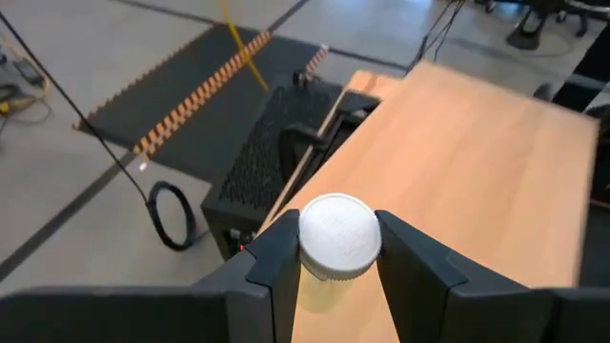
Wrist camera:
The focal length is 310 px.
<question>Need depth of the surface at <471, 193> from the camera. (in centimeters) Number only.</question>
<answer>25.4</answer>
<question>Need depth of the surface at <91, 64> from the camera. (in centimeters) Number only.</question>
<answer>210.9</answer>
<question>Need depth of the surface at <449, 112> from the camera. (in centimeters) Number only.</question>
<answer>32.2</answer>
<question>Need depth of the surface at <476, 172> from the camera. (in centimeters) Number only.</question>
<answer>26.9</answer>
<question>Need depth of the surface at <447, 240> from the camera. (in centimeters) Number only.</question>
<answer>22.5</answer>
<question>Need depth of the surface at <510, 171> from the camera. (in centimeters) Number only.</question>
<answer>27.2</answer>
